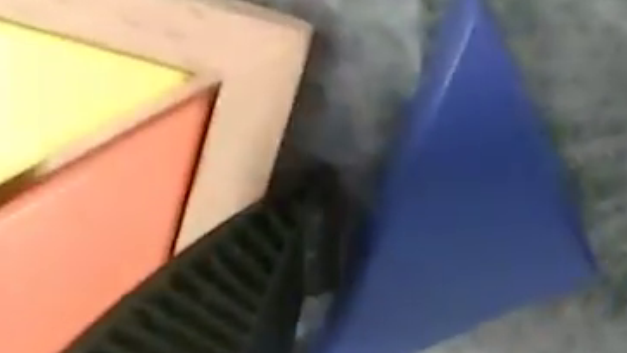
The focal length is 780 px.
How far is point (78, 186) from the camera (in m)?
0.116
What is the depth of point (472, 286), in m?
0.122
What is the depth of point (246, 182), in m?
0.116
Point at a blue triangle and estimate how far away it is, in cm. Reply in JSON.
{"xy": [470, 237], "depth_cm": 12.0}
